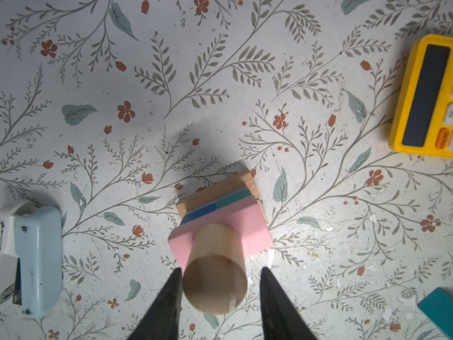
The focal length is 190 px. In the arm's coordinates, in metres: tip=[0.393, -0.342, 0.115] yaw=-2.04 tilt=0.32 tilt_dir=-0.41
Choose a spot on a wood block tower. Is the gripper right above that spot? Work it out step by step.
Wood block tower: at (254, 232)
Where the gripper would land: (218, 280)
Error right in the picture ~ 0.021 m
Error up in the picture ~ 0.012 m
Picture right, in the arm's axes = (cos(yaw), sin(yaw)) = (cos(-2.04), sin(-2.04)) = (-0.452, -0.892)
Picture up, in the arm's axes = (-sin(yaw), cos(yaw)) = (0.892, -0.452)
Move = error right * picture right + error up * picture up = 0.021 * (-0.452, -0.892) + 0.012 * (0.892, -0.452) = (0.001, -0.024) m
Target = tip + move = (0.393, -0.342) + (0.001, -0.024) = (0.394, -0.366) m
Length of the move = sqrt(0.001**2 + (-0.024)**2) = 0.024 m
Lined up (within 0.02 m)? 0.024 >= 0.02, so no
